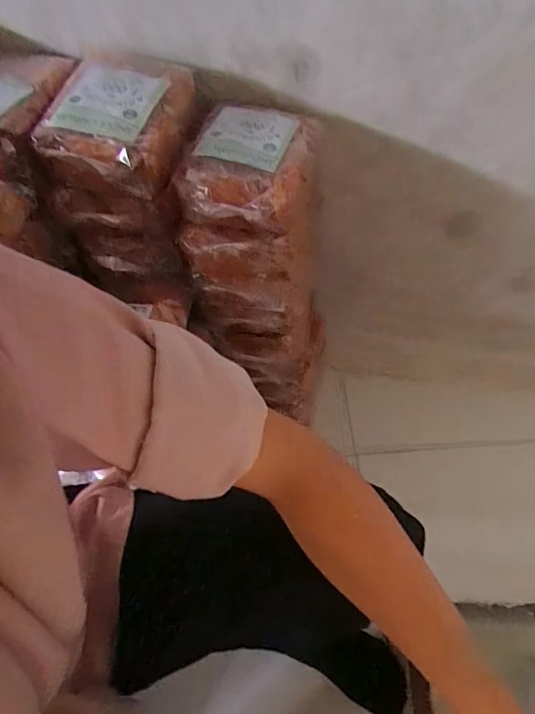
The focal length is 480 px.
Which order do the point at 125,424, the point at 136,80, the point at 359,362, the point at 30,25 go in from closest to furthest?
the point at 125,424 → the point at 136,80 → the point at 30,25 → the point at 359,362

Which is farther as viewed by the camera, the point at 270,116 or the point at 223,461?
the point at 270,116

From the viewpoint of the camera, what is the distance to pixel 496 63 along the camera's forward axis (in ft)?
1.721

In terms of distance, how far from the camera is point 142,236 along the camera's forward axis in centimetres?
52.8

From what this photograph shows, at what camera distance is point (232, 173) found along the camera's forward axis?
482 millimetres

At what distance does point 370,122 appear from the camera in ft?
1.845

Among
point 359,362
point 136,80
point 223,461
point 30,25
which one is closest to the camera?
point 223,461

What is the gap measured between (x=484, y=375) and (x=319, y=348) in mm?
341

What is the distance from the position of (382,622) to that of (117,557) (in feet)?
0.769

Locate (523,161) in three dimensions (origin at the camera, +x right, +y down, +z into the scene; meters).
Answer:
(0.313, -0.239, 0.585)

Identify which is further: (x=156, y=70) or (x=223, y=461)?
(x=156, y=70)

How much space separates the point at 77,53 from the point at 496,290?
667 millimetres

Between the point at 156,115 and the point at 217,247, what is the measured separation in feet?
0.458

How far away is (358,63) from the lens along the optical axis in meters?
0.506

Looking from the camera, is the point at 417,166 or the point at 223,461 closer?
the point at 223,461

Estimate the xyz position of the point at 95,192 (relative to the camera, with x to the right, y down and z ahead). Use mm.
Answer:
(-179, -171, 497)

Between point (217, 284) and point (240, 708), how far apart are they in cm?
53.6

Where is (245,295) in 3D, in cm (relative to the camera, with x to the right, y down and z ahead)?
(-2.6, -7.2, 56.0)

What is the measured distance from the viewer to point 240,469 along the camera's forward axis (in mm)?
266

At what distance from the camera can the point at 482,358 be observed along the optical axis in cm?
88.4

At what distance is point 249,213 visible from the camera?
18.60 inches

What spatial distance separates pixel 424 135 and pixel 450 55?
83 mm

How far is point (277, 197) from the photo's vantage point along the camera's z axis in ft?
1.538
